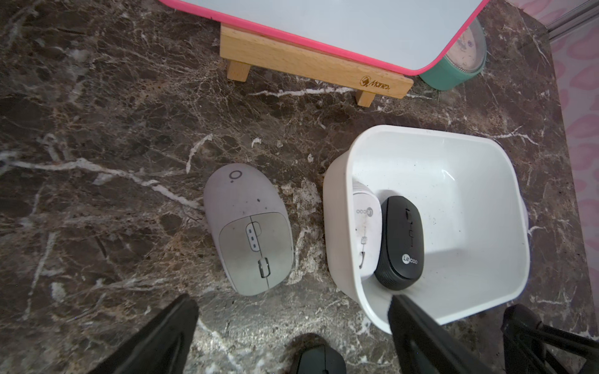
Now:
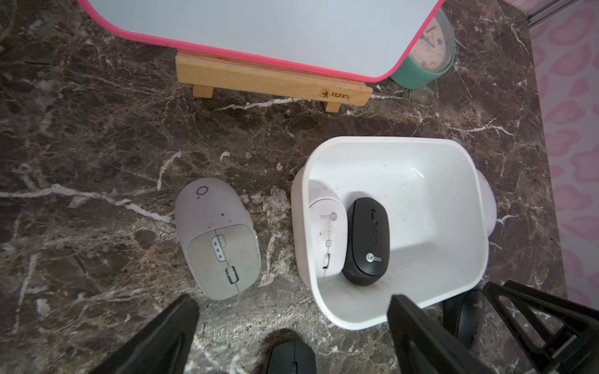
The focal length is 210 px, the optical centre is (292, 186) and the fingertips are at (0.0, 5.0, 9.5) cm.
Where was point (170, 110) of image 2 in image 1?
[203, 91]
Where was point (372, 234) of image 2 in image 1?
[407, 234]
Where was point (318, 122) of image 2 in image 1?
[350, 116]
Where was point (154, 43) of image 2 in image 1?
[198, 14]
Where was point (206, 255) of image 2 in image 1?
[239, 243]
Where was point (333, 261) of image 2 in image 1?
[367, 260]
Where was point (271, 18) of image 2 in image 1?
out of view
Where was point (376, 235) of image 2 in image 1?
[411, 235]
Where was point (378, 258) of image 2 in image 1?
[414, 260]
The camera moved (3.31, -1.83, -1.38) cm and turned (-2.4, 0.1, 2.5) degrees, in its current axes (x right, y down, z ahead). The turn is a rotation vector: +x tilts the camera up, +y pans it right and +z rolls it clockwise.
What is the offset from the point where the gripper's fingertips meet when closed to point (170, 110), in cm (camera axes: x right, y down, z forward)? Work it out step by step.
Same point in image 1: (203, 91)
Lens distortion: small
Without the rotation = (203, 91) rotated by (2.4, -0.1, -2.5) degrees = (196, 84)
Disparity in x = 196 − 170 = 26 px
Pixels from centre = 196 − 292 = -96 px
Depth = (focal length × move right − pixels from centre × move ahead) ÷ disparity = (210 × 3.31 − (-96) × (-1.38)) ÷ 26 = (695.1 − 132.48) ÷ 26 = 562.62 ÷ 26 = 21.6 cm
Right of the camera ≈ -12.5 cm
Down from the camera ≈ -7.3 cm
From the fingertips = (right, down, depth) − fingertips = (-12.5, -7.3, 21.6) − (0.0, 5.0, 9.5) = (-12.5, -12.3, 12.1) cm
Is that point where the fingertips would close? no
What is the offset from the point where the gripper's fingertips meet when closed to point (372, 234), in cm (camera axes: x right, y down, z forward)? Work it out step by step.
Same point in image 1: (407, 234)
Lens distortion: small
Without the rotation = (407, 234) rotated by (2.4, -0.1, -2.5) degrees = (407, 220)
Disparity in x = 407 − 372 = 35 px
Pixels from centre = 407 − 292 = 115 px
Depth = (focal length × move right − pixels from centre × move ahead) ÷ disparity = (210 × 3.31 − 115 × (-1.38)) ÷ 35 = (695.1 − (-158.7)) ÷ 35 = 853.8 ÷ 35 = 24.4 cm
Right of the camera ≈ 9.3 cm
Down from the camera ≈ 5.2 cm
From the fingertips = (right, down, depth) − fingertips = (9.3, 5.2, 24.4) − (0.0, 5.0, 9.5) = (9.3, 0.2, 14.9) cm
Is that point where the fingertips would close? no
